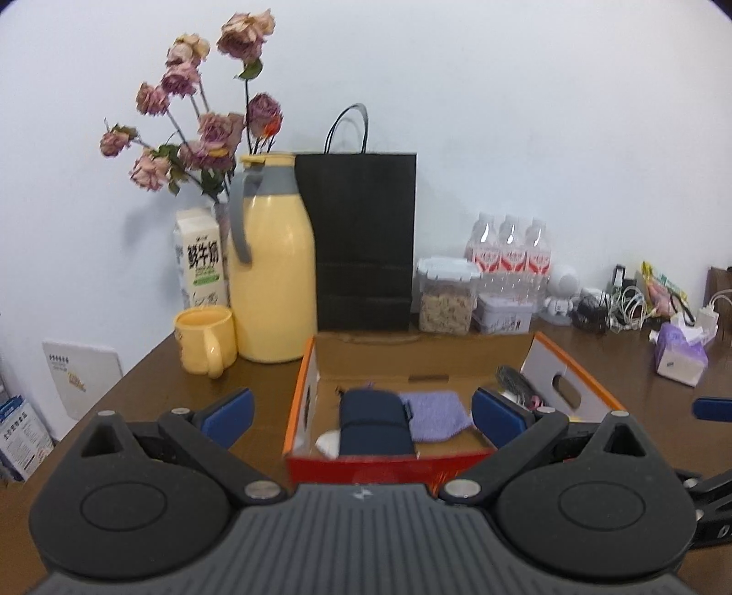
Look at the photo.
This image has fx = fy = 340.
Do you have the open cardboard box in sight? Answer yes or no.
Yes
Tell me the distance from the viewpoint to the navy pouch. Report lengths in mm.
315
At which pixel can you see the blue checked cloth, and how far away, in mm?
No blue checked cloth in view
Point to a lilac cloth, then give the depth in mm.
435,414, 382 mm
